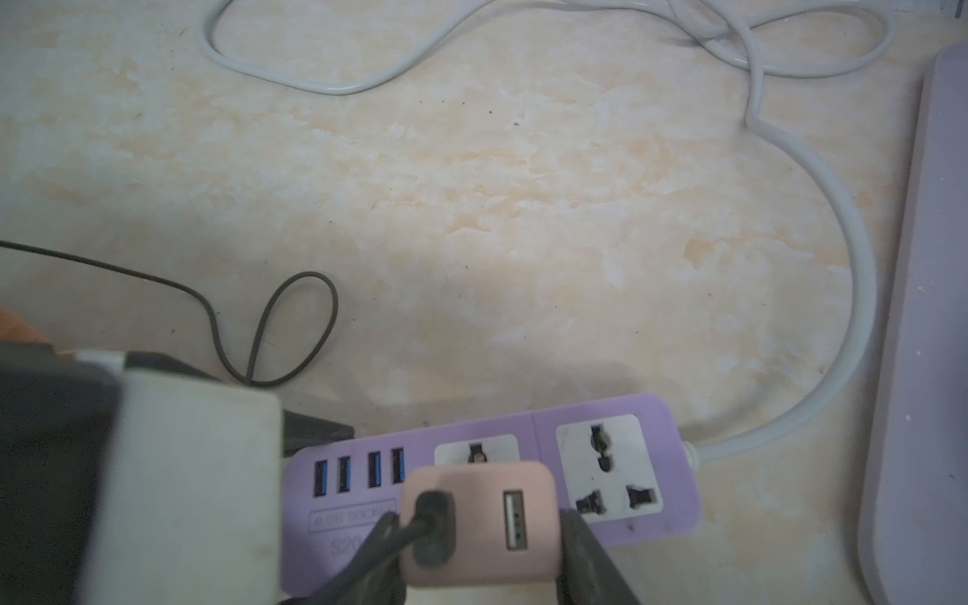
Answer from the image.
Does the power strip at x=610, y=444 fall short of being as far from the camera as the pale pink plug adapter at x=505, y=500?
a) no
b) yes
a)
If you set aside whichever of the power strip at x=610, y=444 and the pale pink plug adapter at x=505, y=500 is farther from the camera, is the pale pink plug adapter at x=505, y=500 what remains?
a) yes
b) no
a)
